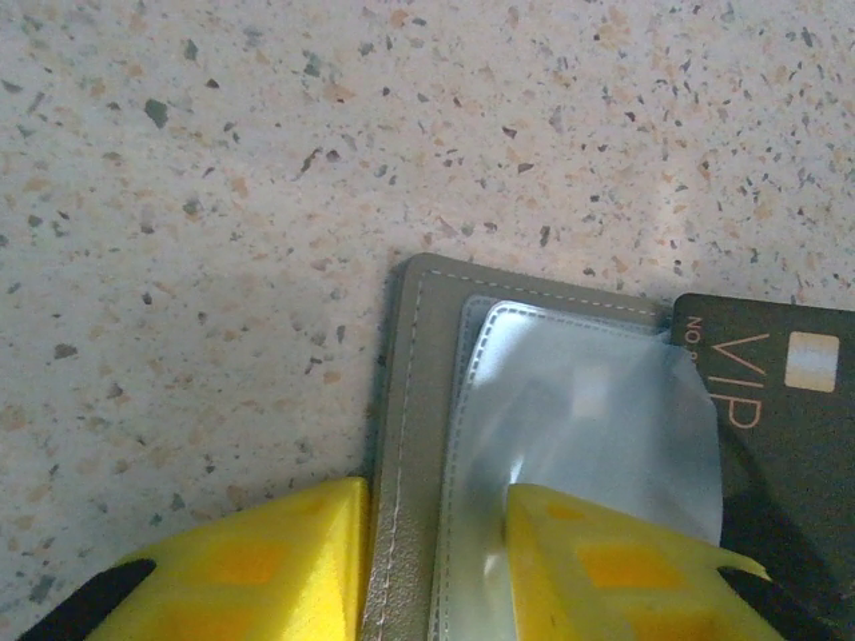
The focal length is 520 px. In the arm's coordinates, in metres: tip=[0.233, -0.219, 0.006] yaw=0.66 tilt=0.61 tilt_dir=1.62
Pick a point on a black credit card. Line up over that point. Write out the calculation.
Black credit card: pixel (776, 363)
Where the gripper would land: (431, 508)
Offset right in the picture ≈ 0.069 m
Offset up in the picture ≈ 0.025 m
Picture right, in the arm's axes = (cos(yaw), sin(yaw)) = (cos(0.66), sin(0.66)) = (0.790, 0.613)
Picture up, in the arm's axes = (-sin(yaw), cos(yaw)) = (-0.613, 0.790)
Move = offset right × picture right + offset up × picture up = 0.069 × (0.790, 0.613) + 0.025 × (-0.613, 0.790) = (0.039, 0.062) m
New position = tip + move = (0.233, -0.219) + (0.039, 0.062) = (0.272, -0.157) m
Distance to move = √(0.039² + 0.062²) = 0.073 m
Lined up before moving (within 0.02 m)? 0.073 ≥ 0.02, so no
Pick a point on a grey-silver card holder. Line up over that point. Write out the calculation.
Grey-silver card holder: pixel (580, 406)
Where the gripper would land: (431, 508)
Offset right in the picture ≈ 0.031 m
Offset up in the picture ≈ 0.017 m
Picture right, in the arm's axes = (cos(yaw), sin(yaw)) = (cos(0.66), sin(0.66)) = (0.790, 0.613)
Picture up, in the arm's axes = (-sin(yaw), cos(yaw)) = (-0.613, 0.790)
Move = offset right × picture right + offset up × picture up = 0.031 × (0.790, 0.613) + 0.017 × (-0.613, 0.790) = (0.014, 0.032) m
New position = tip + move = (0.233, -0.219) + (0.014, 0.032) = (0.247, -0.187) m
Distance to move = √(0.014² + 0.032²) = 0.035 m
Lined up before moving (within 0.02 m)? 0.035 ≥ 0.02, so no
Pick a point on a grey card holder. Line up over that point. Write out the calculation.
Grey card holder: pixel (434, 290)
Where the gripper would land: (431, 508)
Offset right in the picture ≈ 0.000 m
Offset up in the picture ≈ 0.039 m
Picture right, in the arm's axes = (cos(yaw), sin(yaw)) = (cos(0.66), sin(0.66)) = (0.790, 0.613)
Picture up, in the arm's axes = (-sin(yaw), cos(yaw)) = (-0.613, 0.790)
Move = offset right × picture right + offset up × picture up = 0.000 × (0.790, 0.613) + 0.039 × (-0.613, 0.790) = (-0.024, 0.031) m
New position = tip + move = (0.233, -0.219) + (-0.024, 0.031) = (0.209, -0.188) m
Distance to move = √((-0.024)² + 0.031²) = 0.039 m
Lined up before moving (within 0.02 m)? 0.039 ≥ 0.02, so no
